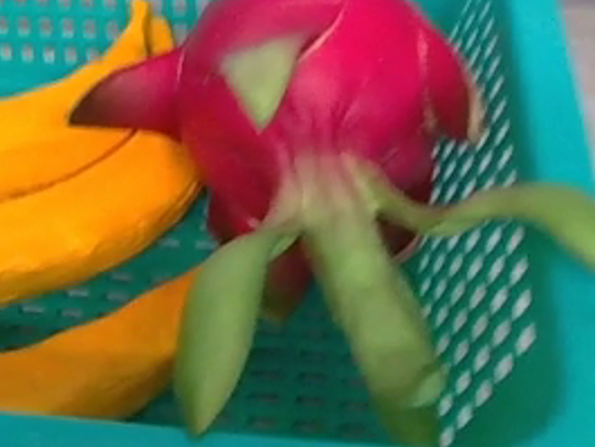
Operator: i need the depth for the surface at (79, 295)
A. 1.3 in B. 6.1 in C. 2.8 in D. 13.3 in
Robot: D.
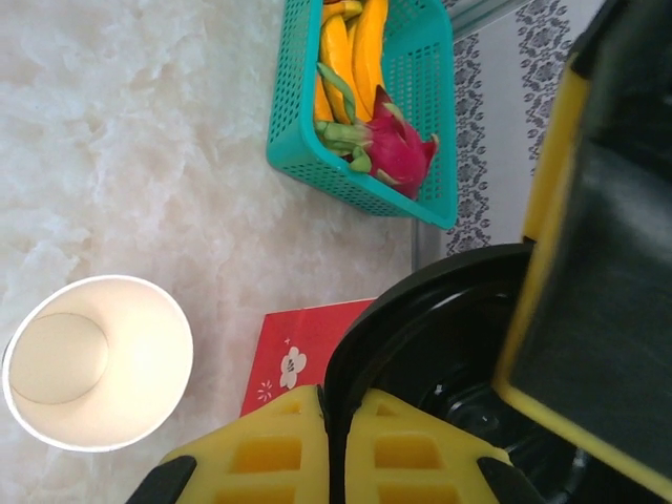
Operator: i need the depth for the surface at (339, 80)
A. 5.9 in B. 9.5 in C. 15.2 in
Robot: C.
